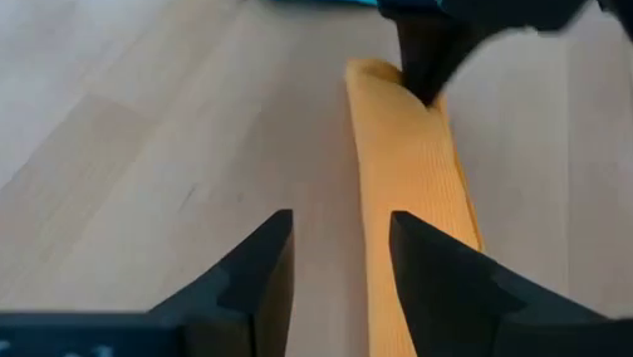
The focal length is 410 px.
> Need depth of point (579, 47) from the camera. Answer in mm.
Roughly 328 millimetres.
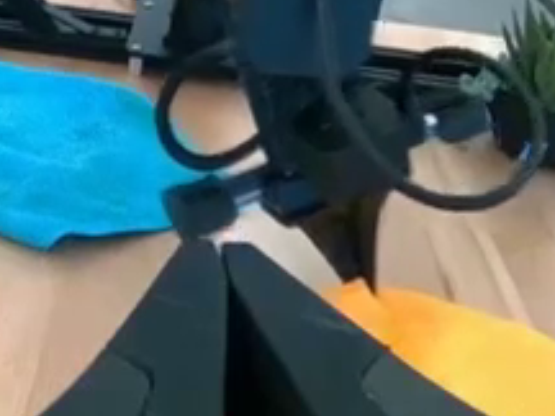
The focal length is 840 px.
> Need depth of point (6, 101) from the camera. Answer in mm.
Roughly 627 millimetres.
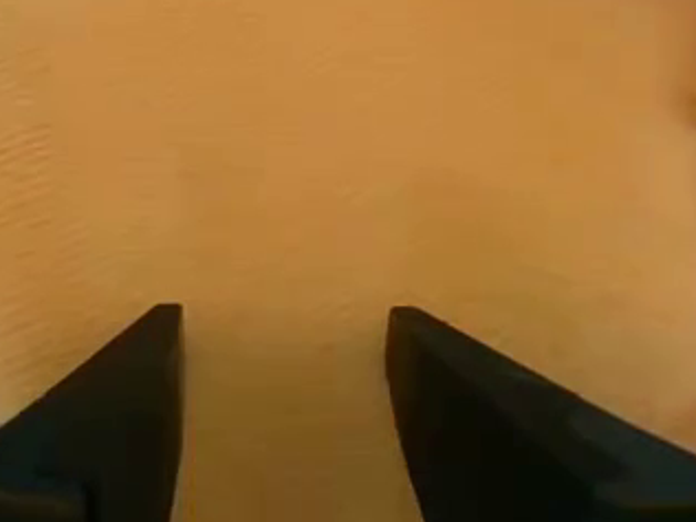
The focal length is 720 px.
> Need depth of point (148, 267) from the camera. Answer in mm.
Roughly 114 millimetres.
